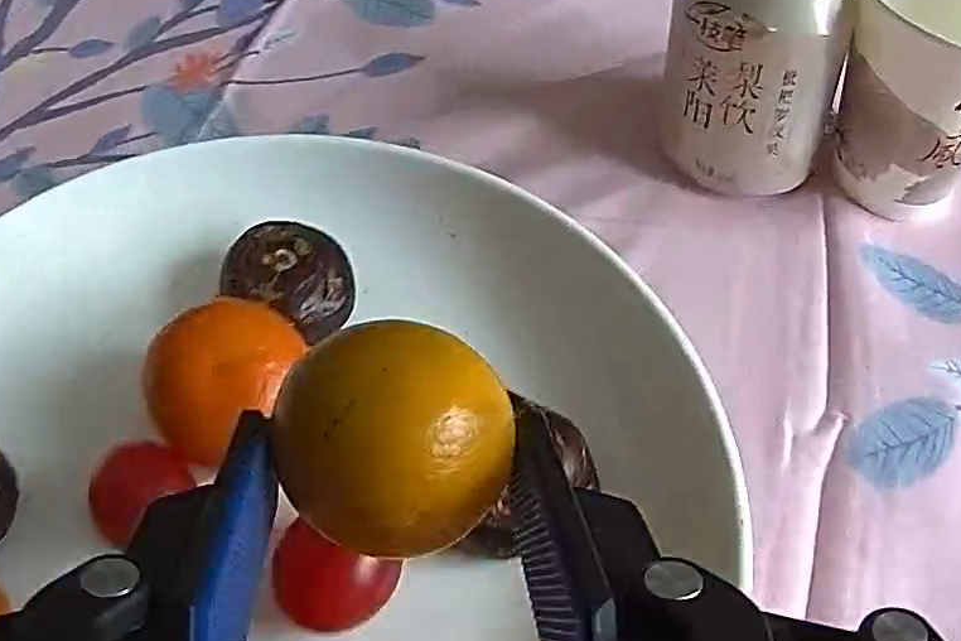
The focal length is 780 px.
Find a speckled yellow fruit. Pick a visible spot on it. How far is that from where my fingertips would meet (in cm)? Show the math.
Where the fingertips would meet: pixel (402, 451), depth ≈ 12.9 cm
Speckled yellow fruit: pixel (392, 427), depth ≈ 10.3 cm
Ahead = object depth − fingertip depth = 10.3 − 12.9 = -2.6 cm
Right of the fingertips ≈ -0.1 cm
Down from the fingertips ≈ -1.1 cm
Total distance = √(ahead² + right² + down²) = √((-2.6)² + (-0.1)² + (-1.1)²) = 2.8 cm
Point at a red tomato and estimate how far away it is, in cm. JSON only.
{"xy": [323, 587], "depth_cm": 15.5}
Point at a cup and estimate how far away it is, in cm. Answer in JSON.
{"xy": [940, 39], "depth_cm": 18.7}
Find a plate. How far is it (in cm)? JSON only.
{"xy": [43, 313], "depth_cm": 23.6}
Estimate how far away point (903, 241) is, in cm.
23.5
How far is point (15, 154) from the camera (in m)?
0.326
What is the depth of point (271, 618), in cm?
17.2
